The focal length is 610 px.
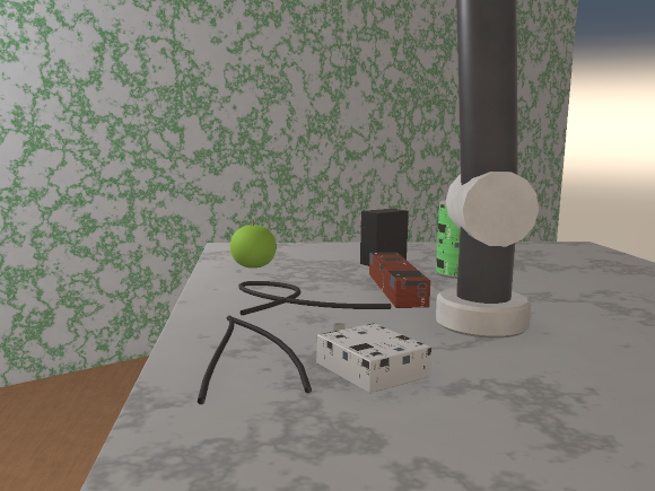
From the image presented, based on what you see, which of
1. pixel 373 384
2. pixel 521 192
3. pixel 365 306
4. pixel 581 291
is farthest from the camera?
pixel 581 291

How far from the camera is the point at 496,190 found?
0.661 m

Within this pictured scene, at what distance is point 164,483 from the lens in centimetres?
38.6

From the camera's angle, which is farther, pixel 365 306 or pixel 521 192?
pixel 365 306

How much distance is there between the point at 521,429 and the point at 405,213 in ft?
2.066

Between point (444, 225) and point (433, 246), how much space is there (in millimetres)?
293

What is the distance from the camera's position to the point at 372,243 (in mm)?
1041

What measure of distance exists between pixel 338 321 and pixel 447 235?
308 millimetres

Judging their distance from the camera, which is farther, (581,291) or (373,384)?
(581,291)

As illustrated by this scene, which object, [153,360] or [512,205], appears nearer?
[153,360]

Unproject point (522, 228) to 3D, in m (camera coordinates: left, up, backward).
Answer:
(-0.214, 0.019, -0.668)

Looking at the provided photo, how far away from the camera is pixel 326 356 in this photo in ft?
1.906

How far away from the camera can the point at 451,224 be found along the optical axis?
3.144ft

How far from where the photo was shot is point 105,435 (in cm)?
235.9

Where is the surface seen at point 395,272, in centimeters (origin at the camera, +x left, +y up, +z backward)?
(-9.4, -3.7, -83.8)

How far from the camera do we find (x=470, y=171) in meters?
0.683

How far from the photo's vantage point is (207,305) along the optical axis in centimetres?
79.6

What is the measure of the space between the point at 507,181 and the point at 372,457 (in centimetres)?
36.0

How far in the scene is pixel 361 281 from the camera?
0.942 m

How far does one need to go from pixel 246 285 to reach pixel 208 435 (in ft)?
1.496

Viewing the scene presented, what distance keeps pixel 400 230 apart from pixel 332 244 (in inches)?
9.16

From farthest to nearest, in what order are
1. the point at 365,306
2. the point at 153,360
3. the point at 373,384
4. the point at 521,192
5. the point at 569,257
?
1. the point at 569,257
2. the point at 365,306
3. the point at 521,192
4. the point at 153,360
5. the point at 373,384

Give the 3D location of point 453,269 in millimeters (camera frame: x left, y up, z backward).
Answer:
(-201, -38, -968)
